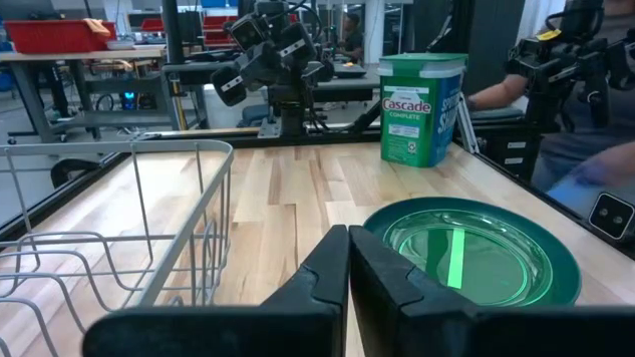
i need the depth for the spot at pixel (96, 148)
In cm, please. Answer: 29.4 cm
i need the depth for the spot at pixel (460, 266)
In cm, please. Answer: 30.9 cm
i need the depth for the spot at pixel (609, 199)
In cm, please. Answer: 39.6 cm
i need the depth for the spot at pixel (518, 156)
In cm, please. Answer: 80.8 cm
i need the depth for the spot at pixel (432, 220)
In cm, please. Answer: 38.2 cm
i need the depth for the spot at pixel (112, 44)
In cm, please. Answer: 296.3 cm
